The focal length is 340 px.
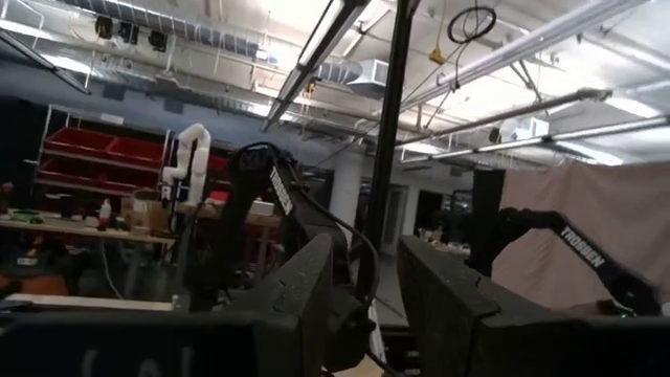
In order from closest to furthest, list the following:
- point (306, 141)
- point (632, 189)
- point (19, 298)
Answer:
1. point (19, 298)
2. point (632, 189)
3. point (306, 141)

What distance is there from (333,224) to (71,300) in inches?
25.03

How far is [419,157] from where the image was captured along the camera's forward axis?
16.033 feet

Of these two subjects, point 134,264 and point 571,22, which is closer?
point 571,22

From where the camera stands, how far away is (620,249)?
1785mm

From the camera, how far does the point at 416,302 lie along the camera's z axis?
0.286ft

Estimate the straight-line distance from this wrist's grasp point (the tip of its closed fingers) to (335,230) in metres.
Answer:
0.324

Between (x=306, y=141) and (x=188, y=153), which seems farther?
(x=306, y=141)

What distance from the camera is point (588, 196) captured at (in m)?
2.009

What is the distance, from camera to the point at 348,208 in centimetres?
472.5

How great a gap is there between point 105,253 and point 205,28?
2201 mm

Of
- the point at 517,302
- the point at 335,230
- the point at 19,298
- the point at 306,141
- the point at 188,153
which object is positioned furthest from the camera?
the point at 306,141

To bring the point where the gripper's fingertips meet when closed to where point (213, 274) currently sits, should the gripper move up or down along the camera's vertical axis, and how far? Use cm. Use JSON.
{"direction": "down", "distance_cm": 14.8}

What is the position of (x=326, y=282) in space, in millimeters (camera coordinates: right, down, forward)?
(-3, 23, 87)

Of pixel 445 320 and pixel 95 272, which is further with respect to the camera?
pixel 95 272

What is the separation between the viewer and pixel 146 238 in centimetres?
237.4

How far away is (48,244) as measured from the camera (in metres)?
2.327

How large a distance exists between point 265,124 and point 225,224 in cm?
424.6

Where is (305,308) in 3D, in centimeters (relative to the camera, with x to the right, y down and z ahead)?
(-0.6, 2.2, 6.3)

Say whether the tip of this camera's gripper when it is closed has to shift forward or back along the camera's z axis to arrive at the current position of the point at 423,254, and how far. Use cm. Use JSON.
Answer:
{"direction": "back", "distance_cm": 2.3}

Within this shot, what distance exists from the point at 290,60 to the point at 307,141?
149.3 cm

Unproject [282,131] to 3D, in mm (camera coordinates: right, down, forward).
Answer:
(-773, -840, 4758)

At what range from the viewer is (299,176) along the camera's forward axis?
1.580ft

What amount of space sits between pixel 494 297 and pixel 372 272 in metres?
0.735

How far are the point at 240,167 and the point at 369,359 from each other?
0.464m

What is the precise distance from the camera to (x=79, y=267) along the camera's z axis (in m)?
2.415

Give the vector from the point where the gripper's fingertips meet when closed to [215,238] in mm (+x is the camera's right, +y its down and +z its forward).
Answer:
(-248, 72, 549)
